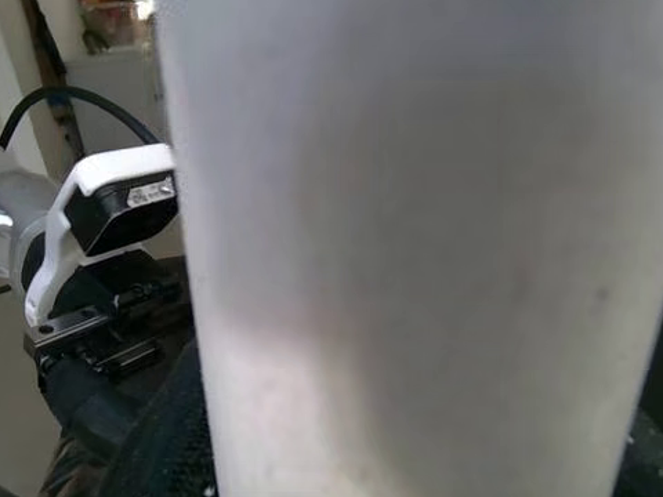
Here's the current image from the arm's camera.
What's the straight distance from the surface at (441,424) over to the surface at (311,180), in metres?
0.028 m.
From the camera, how far is the surface at (383,148), in metres?
0.049 m.
Need depth of the surface at (79,202) from the camera. Report lengths in metres.
0.198 m.
What is the distance between the camera and the surface at (144,232), in metres?
0.229 m.
